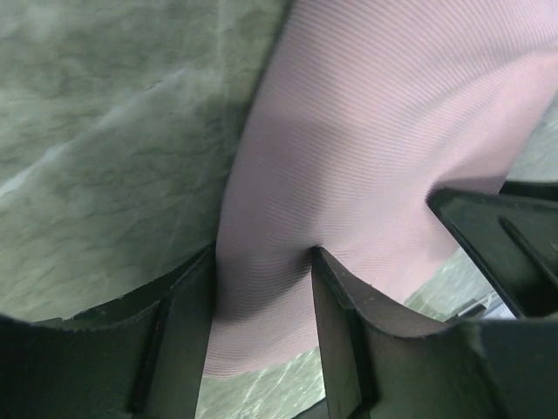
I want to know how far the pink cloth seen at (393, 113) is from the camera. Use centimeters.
13.1
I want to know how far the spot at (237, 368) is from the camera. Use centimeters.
17.1
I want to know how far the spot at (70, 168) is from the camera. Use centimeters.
10.1
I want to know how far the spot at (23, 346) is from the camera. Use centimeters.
4.1
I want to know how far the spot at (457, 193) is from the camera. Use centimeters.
17.9
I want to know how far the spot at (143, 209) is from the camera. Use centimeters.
12.2
